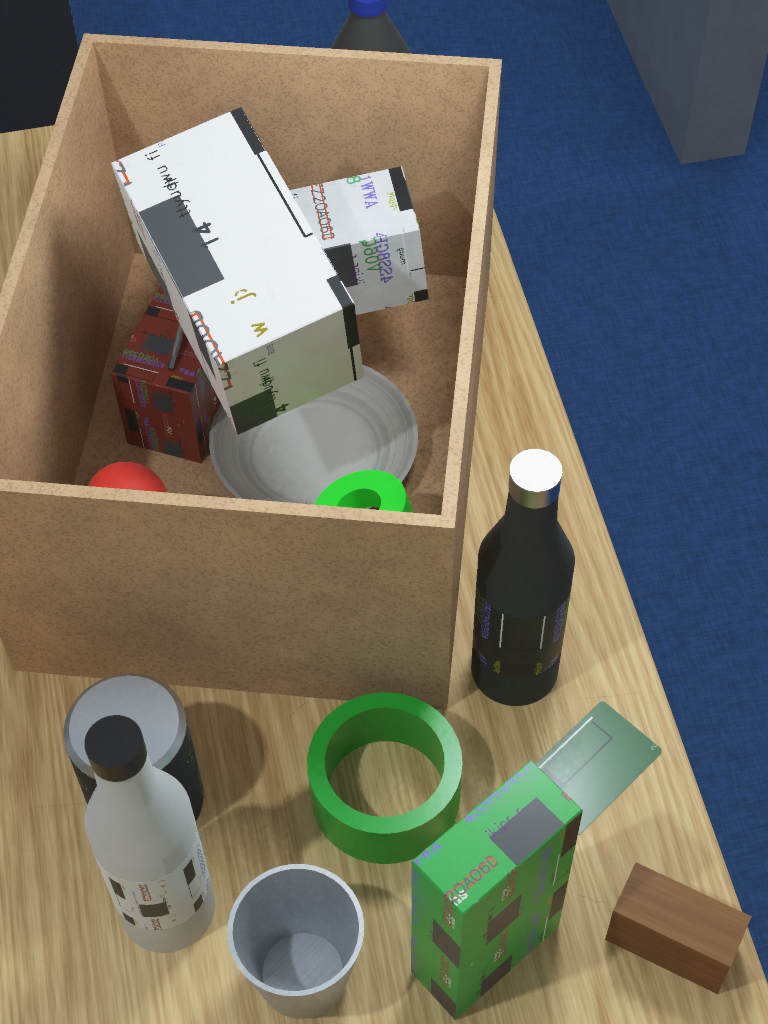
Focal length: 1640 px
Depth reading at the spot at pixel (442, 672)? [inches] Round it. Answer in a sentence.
Seen from the camera, the spot at pixel (442, 672) lies at a depth of 42 inches.
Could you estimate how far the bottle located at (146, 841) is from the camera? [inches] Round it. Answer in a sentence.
The z-distance from the camera to the bottle located at (146, 841) is 35 inches.
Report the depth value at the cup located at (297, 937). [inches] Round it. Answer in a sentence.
Measured from the camera, the cup located at (297, 937) is 40 inches away.
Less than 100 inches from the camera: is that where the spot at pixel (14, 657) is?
yes
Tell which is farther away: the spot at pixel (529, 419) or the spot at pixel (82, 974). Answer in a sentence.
Between the spot at pixel (529, 419) and the spot at pixel (82, 974), the object deeper in the scene is the spot at pixel (529, 419).
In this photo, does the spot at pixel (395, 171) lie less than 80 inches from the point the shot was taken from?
yes
